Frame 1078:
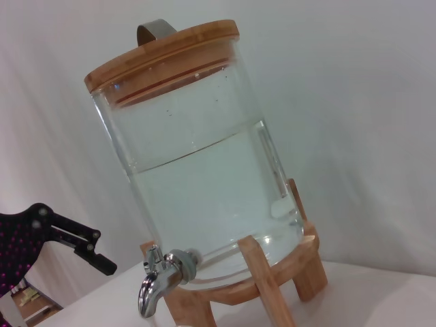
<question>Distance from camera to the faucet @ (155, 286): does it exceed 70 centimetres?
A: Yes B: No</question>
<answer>B</answer>
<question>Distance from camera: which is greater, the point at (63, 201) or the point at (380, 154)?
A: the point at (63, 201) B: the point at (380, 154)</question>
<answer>A</answer>
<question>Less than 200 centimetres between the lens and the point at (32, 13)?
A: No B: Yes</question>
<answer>B</answer>
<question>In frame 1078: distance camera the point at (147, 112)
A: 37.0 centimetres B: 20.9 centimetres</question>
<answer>A</answer>
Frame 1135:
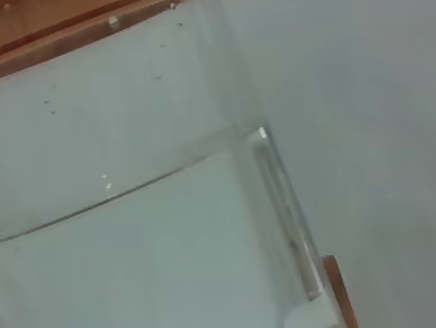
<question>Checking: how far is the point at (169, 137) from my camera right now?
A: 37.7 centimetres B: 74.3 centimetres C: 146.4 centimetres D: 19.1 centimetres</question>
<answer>A</answer>
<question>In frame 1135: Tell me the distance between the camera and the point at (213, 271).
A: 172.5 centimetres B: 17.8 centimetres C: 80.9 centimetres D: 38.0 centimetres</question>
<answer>D</answer>
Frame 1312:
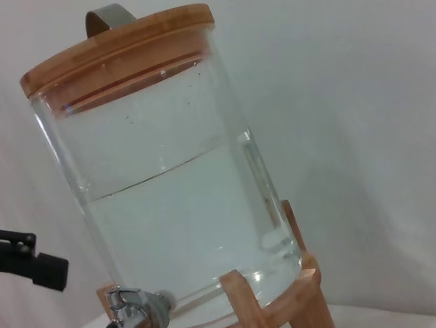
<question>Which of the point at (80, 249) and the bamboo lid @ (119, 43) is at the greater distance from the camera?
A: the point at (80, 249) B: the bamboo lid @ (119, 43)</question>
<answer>A</answer>
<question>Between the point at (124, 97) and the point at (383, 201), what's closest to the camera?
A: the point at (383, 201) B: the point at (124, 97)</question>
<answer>B</answer>
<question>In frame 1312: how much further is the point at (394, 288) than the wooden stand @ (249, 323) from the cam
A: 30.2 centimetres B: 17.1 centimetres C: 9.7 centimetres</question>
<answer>B</answer>
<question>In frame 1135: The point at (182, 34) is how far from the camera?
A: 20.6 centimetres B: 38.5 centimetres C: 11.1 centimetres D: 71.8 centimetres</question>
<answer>B</answer>
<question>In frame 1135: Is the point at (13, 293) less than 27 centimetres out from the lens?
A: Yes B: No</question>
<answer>B</answer>
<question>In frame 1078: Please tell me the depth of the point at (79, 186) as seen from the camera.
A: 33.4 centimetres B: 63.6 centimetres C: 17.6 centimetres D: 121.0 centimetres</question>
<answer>D</answer>
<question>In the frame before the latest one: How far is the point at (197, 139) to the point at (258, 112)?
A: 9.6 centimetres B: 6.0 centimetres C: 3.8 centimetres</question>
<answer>C</answer>
